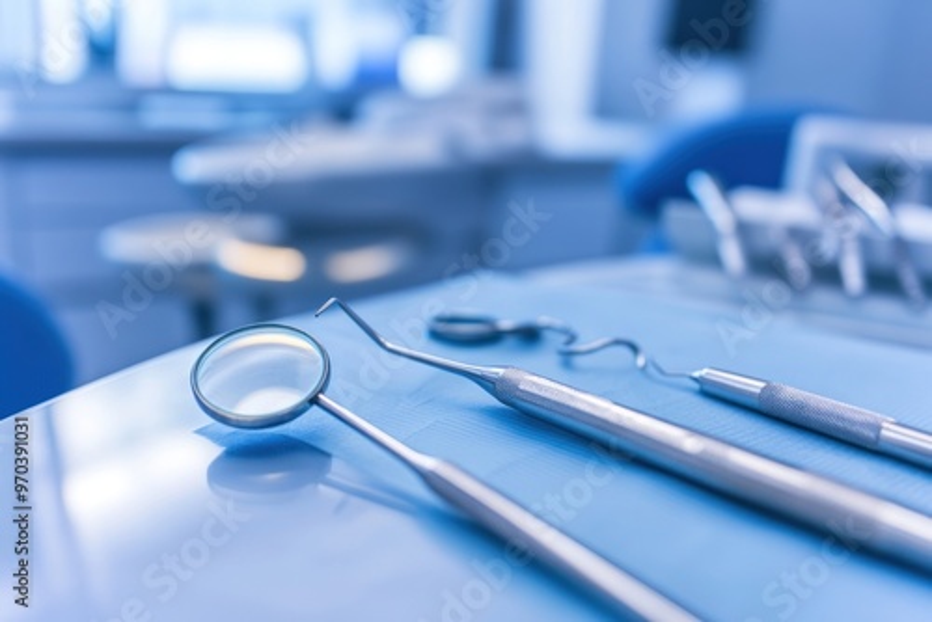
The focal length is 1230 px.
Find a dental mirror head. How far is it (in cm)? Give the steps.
Pixel: (260, 375)
Endpoints: (192, 390), (328, 362)
Size in pixels = √((328 − 192)² + (390 − 362)²) = 139 px
Actual size ≈ 2.3 cm
Distance from the camera = focal length × actual size / size in pixels = 1230 × 2.3 / 139 = 20.4 cm
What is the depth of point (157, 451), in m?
0.20
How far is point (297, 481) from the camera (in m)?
0.19
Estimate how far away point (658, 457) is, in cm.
19.2
